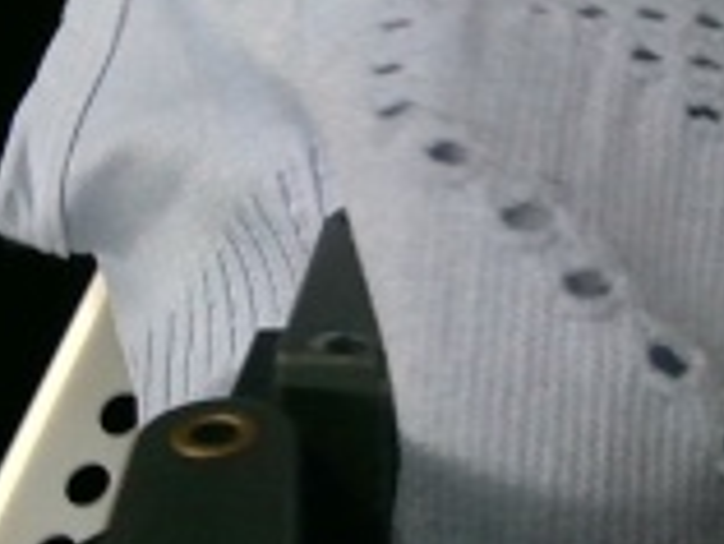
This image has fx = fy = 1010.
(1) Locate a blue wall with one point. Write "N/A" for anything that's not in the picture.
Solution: N/A
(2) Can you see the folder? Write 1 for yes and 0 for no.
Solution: 0
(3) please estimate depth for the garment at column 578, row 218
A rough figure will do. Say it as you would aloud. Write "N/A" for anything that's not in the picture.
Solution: Seven centimetres
